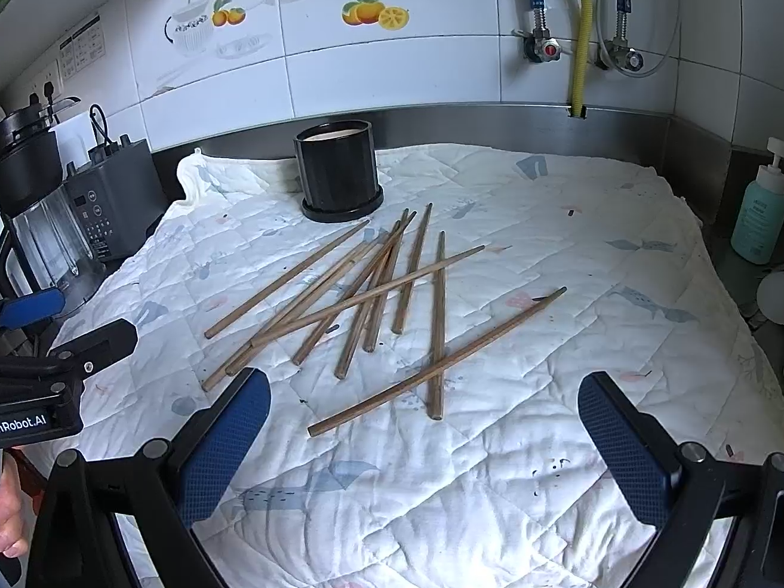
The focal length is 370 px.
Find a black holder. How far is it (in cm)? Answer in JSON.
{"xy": [335, 153], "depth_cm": 42.0}
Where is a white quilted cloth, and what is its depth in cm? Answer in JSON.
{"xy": [491, 514], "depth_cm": 16.5}
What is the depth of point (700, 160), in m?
0.434
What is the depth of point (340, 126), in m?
0.492
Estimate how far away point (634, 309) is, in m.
0.286
